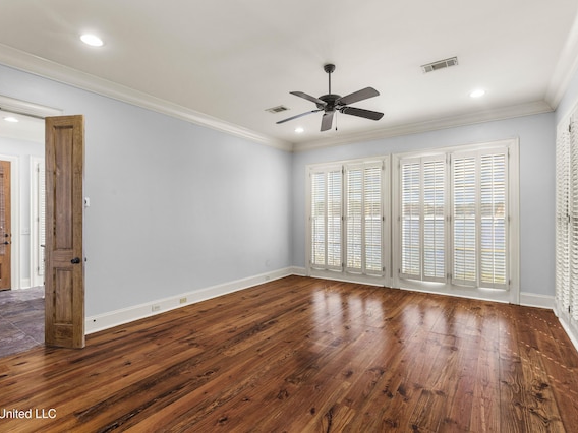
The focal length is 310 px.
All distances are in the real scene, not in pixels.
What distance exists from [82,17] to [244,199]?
3.54 metres

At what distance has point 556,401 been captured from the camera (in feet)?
6.91

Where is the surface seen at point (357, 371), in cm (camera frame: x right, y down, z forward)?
(58, 131, 257)

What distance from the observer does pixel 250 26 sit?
8.49 ft

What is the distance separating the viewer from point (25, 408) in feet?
6.97

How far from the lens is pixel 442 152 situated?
4.99 m

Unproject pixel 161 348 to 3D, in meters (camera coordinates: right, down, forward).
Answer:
(-1.28, 1.32, 3.09)

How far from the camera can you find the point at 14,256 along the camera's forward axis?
5.70m

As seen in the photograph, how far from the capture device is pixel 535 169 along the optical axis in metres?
4.27

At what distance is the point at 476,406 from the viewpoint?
2074 mm

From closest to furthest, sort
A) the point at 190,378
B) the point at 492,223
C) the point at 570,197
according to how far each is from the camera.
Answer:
the point at 190,378
the point at 570,197
the point at 492,223

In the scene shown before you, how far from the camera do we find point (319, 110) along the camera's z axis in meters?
3.22

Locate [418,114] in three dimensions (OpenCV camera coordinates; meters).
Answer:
(2.03, -1.60, 4.73)

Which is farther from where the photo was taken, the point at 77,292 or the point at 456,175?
the point at 456,175

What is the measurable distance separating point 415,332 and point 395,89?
9.63ft

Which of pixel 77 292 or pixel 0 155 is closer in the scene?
pixel 77 292

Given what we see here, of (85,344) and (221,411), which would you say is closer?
(221,411)

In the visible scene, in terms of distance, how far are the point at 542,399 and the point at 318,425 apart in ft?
5.36

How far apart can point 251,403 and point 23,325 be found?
333 centimetres

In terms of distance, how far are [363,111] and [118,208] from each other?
3123mm

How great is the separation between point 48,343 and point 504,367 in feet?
14.3

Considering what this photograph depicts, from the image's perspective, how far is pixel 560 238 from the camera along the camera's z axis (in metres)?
3.56

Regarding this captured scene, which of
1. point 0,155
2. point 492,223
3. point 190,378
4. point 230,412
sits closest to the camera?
point 230,412
